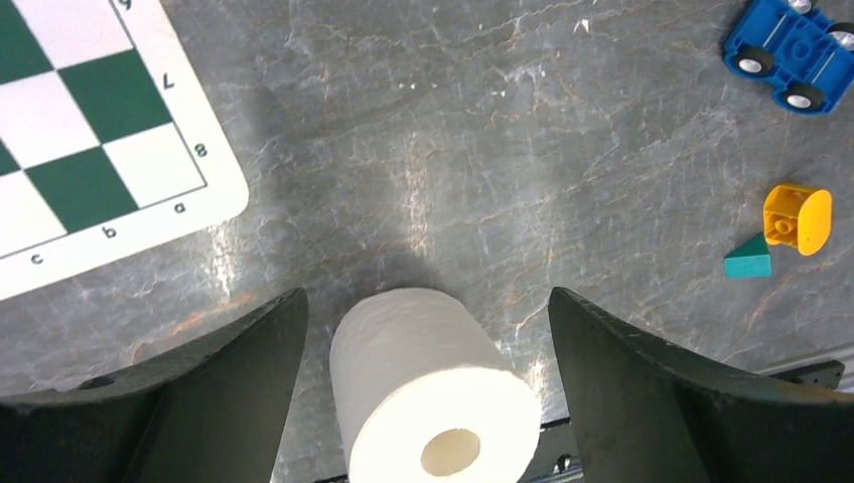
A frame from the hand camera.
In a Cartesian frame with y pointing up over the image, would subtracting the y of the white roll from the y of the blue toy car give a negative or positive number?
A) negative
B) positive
B) positive
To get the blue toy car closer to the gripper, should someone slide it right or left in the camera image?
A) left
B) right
A) left
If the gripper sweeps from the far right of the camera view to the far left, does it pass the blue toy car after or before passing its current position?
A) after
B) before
B) before
